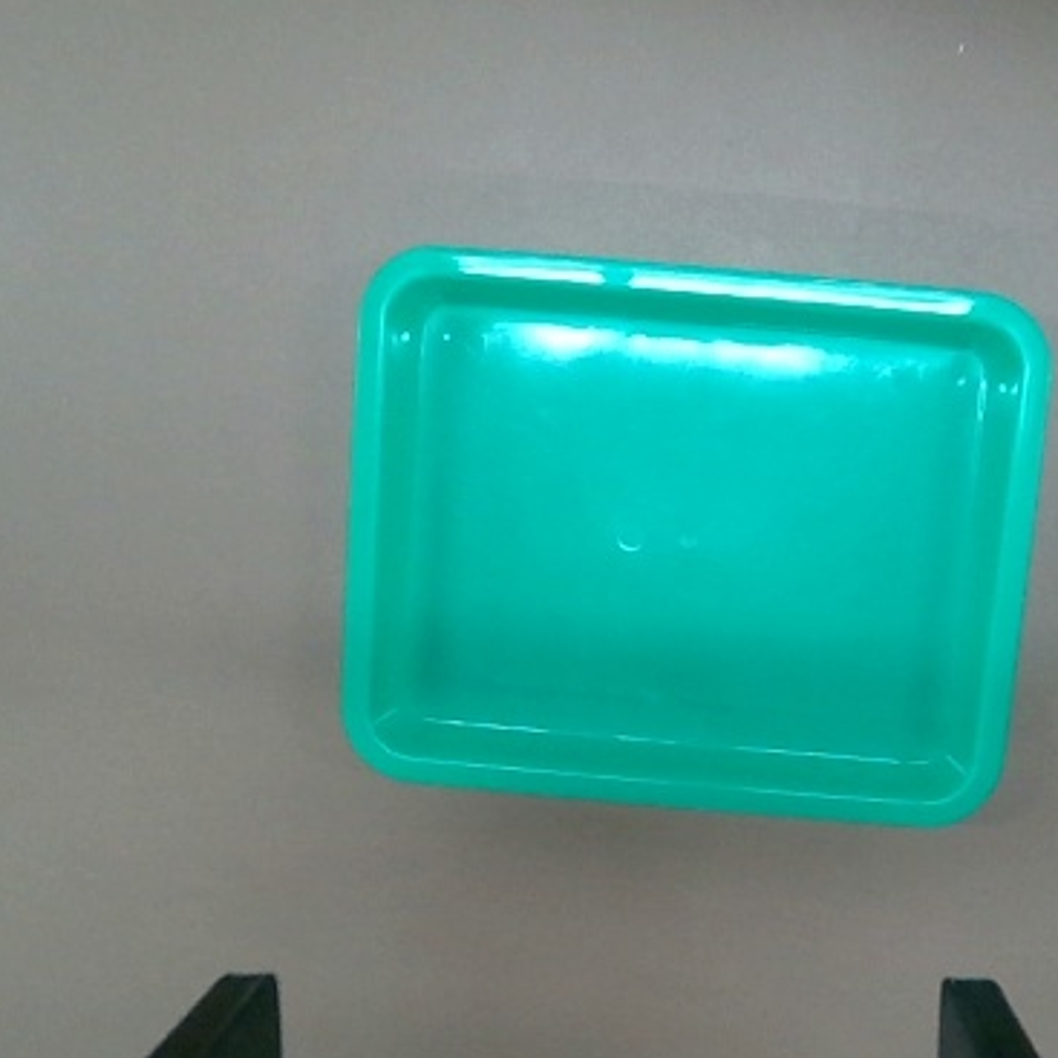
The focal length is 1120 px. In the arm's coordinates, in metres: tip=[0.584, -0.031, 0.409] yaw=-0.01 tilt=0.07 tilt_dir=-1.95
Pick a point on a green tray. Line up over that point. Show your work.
Green tray: pixel (676, 540)
Where the gripper would land: (685, 576)
Offset right in the image ~ -0.004 m
Offset up in the image ~ 0.019 m
Image right, in the arm's axes = (cos(yaw), sin(yaw)) = (cos(-0.01), sin(-0.01)) = (1.000, -0.010)
Image up, in the arm's axes = (-sin(yaw), cos(yaw)) = (0.010, 1.000)
Move = offset right * image right + offset up * image up = -0.004 * (1.000, -0.010) + 0.019 * (0.010, 1.000) = (-0.004, 0.019) m
Goal = tip + move = (0.584, -0.031) + (-0.004, 0.019) = (0.580, -0.012) m
Length of the move = sqrt((-0.004)**2 + 0.019**2) = 0.019 m
Lined up already (within 0.02 m)? 0.019 < 0.02, so yes
